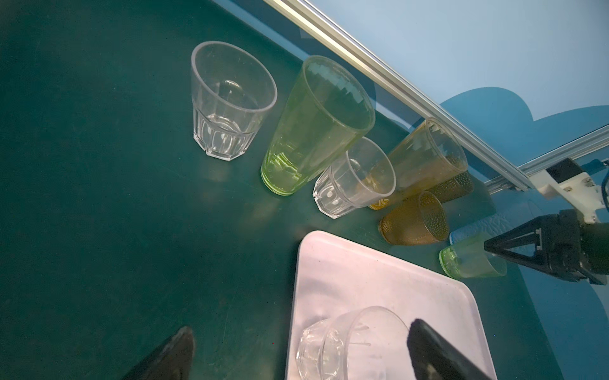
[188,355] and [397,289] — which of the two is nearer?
[188,355]

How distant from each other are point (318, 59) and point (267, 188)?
0.148 meters

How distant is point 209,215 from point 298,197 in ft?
0.390

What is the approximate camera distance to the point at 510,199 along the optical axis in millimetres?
661

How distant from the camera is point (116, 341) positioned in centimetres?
16.1

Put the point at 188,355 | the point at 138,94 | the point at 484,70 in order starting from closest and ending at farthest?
the point at 188,355, the point at 138,94, the point at 484,70

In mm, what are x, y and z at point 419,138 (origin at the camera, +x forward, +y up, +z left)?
(269, 74, -151)

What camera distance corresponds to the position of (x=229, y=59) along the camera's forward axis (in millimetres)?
220

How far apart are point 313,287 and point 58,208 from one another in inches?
9.64

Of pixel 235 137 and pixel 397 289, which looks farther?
pixel 397 289

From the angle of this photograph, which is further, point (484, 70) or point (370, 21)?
point (484, 70)

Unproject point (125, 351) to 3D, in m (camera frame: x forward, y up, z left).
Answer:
(0.161, -0.107, 0.133)

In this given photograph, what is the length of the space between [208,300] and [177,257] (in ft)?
0.157

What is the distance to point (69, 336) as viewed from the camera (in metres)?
0.150

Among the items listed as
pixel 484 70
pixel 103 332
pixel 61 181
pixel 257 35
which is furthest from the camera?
pixel 484 70

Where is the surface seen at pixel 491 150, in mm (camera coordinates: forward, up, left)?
(574, 128, -516)

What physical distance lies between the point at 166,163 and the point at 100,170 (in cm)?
5.4

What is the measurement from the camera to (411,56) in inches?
17.14

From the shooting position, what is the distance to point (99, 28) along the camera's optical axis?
24.8 cm

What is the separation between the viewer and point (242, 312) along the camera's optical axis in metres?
0.210

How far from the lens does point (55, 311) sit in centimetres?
15.2

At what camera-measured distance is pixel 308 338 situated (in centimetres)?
22.7

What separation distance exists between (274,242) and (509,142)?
0.711m
